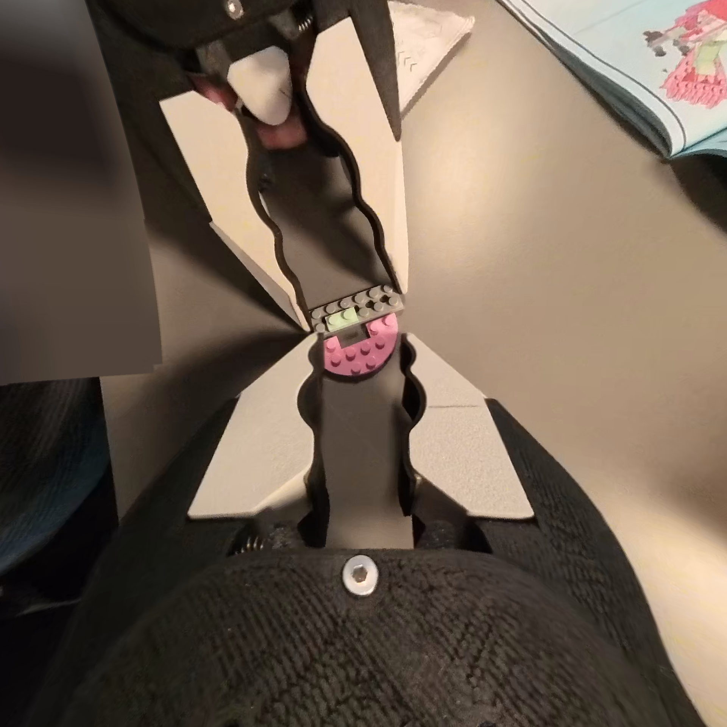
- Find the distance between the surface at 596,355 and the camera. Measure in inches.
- 6in
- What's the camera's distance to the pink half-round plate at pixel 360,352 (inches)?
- 6in
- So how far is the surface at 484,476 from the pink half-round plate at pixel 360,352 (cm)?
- 9cm
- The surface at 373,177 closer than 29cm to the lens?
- yep
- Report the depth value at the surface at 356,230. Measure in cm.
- 18cm
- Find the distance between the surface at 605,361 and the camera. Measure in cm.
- 14cm
